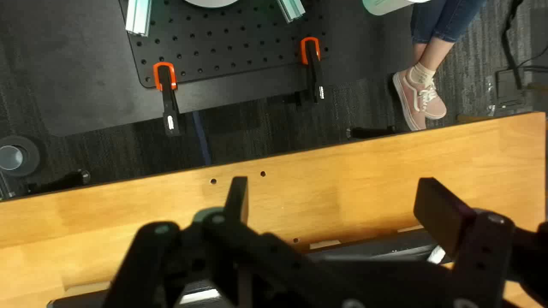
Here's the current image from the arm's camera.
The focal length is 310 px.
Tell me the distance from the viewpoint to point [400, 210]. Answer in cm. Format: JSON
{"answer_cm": 58}

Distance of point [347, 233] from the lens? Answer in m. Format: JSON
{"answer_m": 0.56}

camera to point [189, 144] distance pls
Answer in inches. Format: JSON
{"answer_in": 48}

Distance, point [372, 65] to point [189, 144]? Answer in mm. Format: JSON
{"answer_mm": 856}

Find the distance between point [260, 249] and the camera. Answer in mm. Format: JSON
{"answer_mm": 91}

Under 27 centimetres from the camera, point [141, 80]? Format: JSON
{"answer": false}

